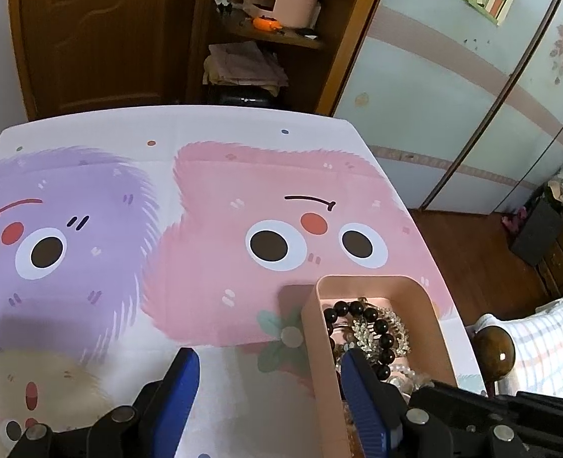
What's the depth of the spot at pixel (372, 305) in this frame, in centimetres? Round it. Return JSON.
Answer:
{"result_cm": 31}
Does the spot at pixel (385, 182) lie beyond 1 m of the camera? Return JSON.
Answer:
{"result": false}
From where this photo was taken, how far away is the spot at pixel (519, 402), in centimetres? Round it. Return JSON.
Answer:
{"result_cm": 11}
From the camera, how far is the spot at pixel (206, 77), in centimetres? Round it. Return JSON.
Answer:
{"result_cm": 127}
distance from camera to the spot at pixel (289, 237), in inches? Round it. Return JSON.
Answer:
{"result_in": 14}
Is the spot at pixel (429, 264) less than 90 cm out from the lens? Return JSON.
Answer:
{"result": true}
